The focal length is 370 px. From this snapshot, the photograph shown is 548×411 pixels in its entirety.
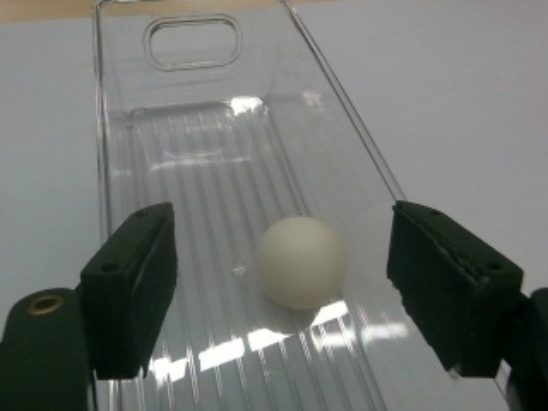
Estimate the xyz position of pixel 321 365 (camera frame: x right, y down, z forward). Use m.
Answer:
(0.021, 0.072, 0.169)

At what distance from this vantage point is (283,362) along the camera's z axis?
6.57 inches

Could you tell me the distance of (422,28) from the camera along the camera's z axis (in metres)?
0.33

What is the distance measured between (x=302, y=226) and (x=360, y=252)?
0.193 feet

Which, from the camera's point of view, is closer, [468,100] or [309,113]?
[309,113]

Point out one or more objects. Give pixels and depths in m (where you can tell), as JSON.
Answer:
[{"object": "clear bin", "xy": [166, 110]}, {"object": "white ball", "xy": [302, 261], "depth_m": 0.158}]

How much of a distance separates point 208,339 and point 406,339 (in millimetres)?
94

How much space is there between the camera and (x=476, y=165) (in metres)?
0.25

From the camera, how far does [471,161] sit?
25.1 centimetres

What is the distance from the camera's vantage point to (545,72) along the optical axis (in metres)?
0.32

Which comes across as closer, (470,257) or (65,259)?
(470,257)

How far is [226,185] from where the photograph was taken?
8.48 inches

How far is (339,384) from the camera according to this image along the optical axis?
16.5cm

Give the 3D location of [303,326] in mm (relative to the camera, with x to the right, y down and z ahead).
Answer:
(14, 57, 177)

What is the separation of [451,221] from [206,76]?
189 millimetres

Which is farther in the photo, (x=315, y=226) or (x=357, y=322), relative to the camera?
(x=357, y=322)

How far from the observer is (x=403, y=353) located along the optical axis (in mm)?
177

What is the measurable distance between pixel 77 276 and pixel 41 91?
0.14m
